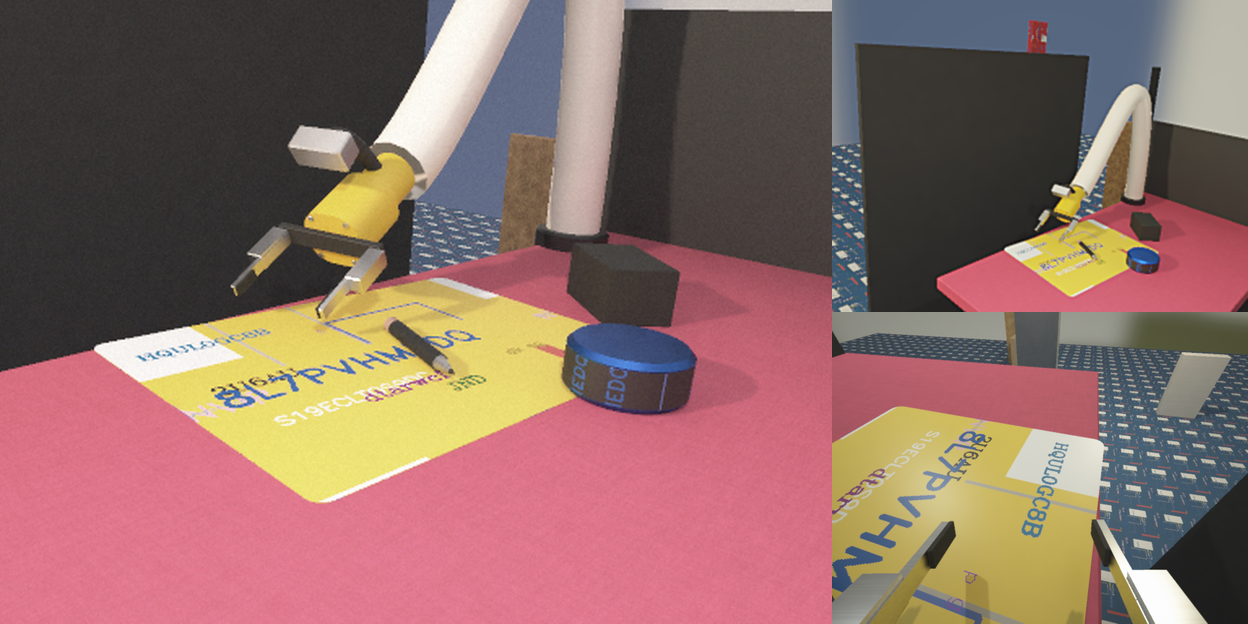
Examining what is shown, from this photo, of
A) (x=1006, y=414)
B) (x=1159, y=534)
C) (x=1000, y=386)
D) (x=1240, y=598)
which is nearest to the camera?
(x=1006, y=414)

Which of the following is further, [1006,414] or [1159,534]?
[1159,534]

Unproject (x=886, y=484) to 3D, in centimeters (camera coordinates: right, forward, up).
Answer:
(-12.2, 16.2, -1.3)

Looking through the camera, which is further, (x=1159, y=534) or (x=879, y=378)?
(x=1159, y=534)

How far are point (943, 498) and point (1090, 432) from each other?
155mm

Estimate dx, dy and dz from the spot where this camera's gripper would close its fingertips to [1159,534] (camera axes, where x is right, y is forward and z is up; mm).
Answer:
(643, 957, -319)

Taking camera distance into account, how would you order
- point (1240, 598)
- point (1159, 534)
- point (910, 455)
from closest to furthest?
1. point (910, 455)
2. point (1240, 598)
3. point (1159, 534)

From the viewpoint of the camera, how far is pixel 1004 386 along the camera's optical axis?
304 mm

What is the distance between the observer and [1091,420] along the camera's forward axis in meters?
0.235

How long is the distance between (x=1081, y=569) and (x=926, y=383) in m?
0.333

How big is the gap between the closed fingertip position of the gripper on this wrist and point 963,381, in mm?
286

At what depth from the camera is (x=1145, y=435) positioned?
5.668 ft

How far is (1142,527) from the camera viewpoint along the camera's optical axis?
3.594 feet

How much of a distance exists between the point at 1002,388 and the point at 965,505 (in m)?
0.209

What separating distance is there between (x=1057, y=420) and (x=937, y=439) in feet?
0.428

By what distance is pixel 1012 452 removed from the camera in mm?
192

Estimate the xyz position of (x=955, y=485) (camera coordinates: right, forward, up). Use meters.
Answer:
(-0.068, 0.161, -0.014)

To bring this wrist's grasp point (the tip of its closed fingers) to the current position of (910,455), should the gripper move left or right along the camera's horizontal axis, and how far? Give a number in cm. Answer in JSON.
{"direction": "left", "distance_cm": 11.1}

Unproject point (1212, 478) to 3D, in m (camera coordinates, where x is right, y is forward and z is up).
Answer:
(1.163, 1.364, -0.072)

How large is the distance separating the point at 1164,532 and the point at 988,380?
3.828ft

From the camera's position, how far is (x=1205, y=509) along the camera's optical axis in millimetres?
1186

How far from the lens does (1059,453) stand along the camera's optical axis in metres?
0.192

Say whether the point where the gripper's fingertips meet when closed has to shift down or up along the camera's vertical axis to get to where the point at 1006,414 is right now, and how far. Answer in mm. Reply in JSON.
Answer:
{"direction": "up", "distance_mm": 97}

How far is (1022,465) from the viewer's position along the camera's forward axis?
0.179m

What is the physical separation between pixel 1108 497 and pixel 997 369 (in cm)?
107.6

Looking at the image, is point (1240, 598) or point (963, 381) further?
point (1240, 598)

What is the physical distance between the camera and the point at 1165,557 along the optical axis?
71.8 centimetres
